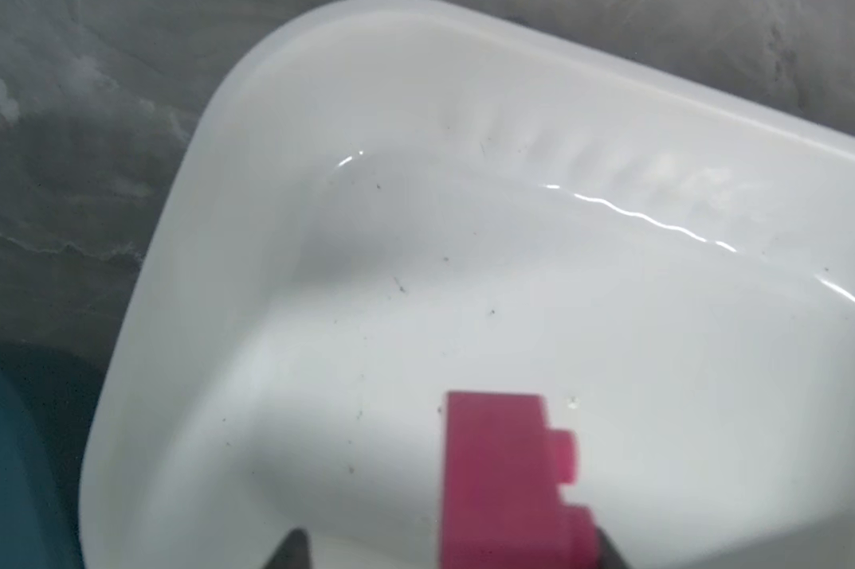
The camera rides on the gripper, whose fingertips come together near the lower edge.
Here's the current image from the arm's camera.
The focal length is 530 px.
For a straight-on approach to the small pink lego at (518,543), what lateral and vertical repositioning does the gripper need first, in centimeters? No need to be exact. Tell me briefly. 1 cm right and 2 cm up.
